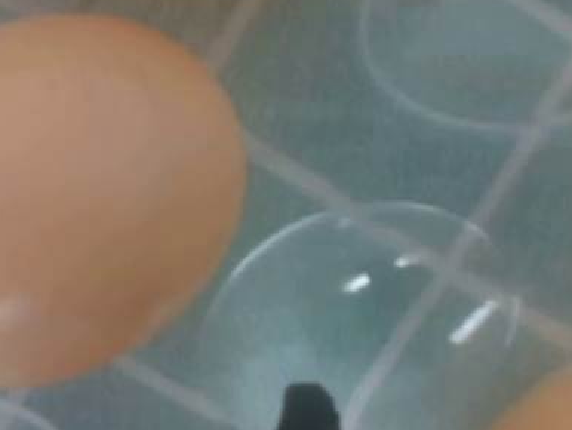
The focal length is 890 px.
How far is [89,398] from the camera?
5.85 inches

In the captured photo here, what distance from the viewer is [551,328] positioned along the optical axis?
0.152m

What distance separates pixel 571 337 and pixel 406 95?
4.9 centimetres

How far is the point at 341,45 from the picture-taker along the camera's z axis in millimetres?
147

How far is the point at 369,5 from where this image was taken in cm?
14.7

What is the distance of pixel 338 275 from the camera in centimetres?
15.0

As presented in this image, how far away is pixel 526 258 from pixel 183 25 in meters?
0.068

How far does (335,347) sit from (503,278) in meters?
0.030

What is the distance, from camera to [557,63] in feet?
0.490

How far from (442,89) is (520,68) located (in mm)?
13

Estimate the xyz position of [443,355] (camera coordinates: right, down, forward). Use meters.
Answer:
(0.027, 0.024, 0.151)

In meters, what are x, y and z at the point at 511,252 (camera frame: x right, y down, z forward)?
(0.037, 0.006, 0.151)

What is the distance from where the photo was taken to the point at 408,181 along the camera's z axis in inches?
5.88

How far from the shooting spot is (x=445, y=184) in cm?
15.0

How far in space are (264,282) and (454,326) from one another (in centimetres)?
3.3

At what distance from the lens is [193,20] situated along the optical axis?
5.73 inches

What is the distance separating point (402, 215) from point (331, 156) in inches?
0.61

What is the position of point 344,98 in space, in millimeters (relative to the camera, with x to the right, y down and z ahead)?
(9, -19, 148)
